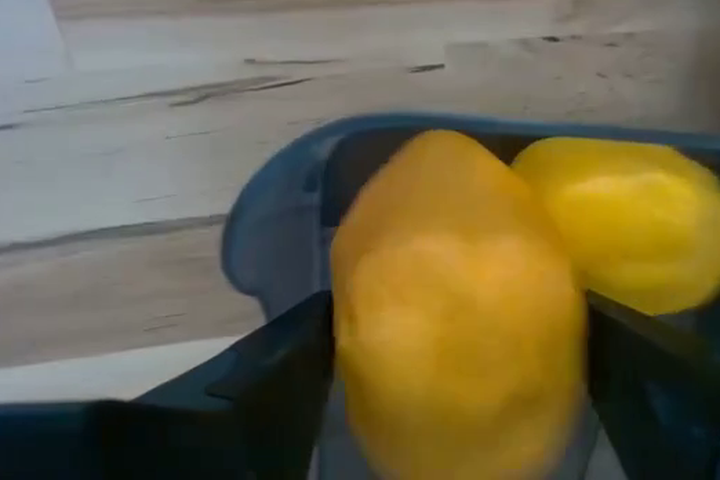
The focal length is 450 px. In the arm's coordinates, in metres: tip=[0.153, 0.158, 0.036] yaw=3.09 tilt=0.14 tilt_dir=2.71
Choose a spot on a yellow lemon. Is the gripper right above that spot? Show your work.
Yellow lemon: at (451, 315)
Spot straight below the gripper: (461, 307)
Gap right in the picture ≈ -0.007 m
Gap up in the picture ≈ 0.012 m
Picture right, in the arm's axes = (cos(yaw), sin(yaw)) = (cos(3.09), sin(3.09)) = (-0.999, 0.052)
Picture up, in the arm's axes = (-sin(yaw), cos(yaw)) = (-0.052, -0.999)
Move = gap right * picture right + gap up * picture up = -0.007 * (-0.999, 0.052) + 0.012 * (-0.052, -0.999) = (0.006, -0.012) m
Goal = tip + move = (0.153, 0.158) + (0.006, -0.012) = (0.159, 0.146) m
Length of the move = sqrt(0.006^2 + (-0.012)^2) = 0.013 m
Lined up (within 0.02 m)? 0.013 < 0.02, so yes
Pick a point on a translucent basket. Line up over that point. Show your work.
Translucent basket: at (280, 191)
Spot straight below the gripper: (461, 307)
Gap right in the picture ≈ -0.047 m
Gap up in the picture ≈ 0.018 m
Picture right, in the arm's axes = (cos(yaw), sin(yaw)) = (cos(3.09), sin(3.09)) = (-0.999, 0.052)
Picture up, in the arm's axes = (-sin(yaw), cos(yaw)) = (-0.052, -0.999)
Move = gap right * picture right + gap up * picture up = -0.047 * (-0.999, 0.052) + 0.018 * (-0.052, -0.999) = (0.046, -0.020) m
Goal = tip + move = (0.153, 0.158) + (0.046, -0.020) = (0.199, 0.138) m
Length of the move = sqrt(0.046^2 + (-0.020)^2) = 0.050 m
Lined up to begin with (within 0.02 m)? 0.050 >= 0.02, so no
